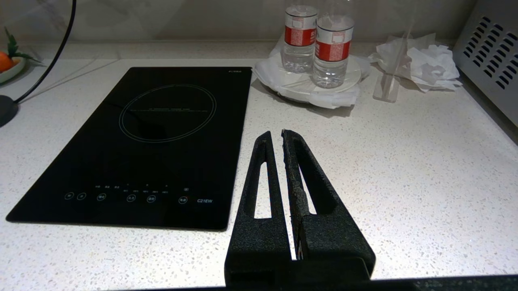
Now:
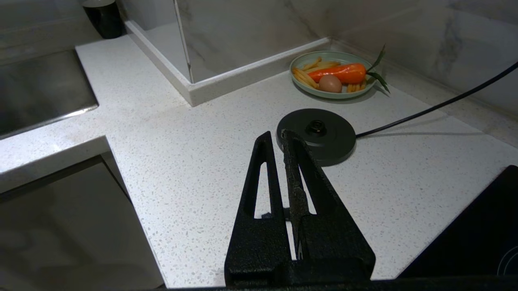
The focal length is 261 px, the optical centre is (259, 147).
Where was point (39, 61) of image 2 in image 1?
out of view
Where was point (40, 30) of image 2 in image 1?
out of view
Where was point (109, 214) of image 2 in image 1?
hidden
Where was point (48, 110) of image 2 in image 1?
out of view
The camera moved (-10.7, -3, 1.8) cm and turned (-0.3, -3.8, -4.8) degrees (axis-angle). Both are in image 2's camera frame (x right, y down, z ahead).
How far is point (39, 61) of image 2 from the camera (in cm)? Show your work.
Same point in image 1: out of view, so can't triangulate
Depth by eye: about 75.7 cm
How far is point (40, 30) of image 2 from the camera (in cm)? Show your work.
Same point in image 1: out of view, so can't triangulate
Depth by eye: about 79.7 cm
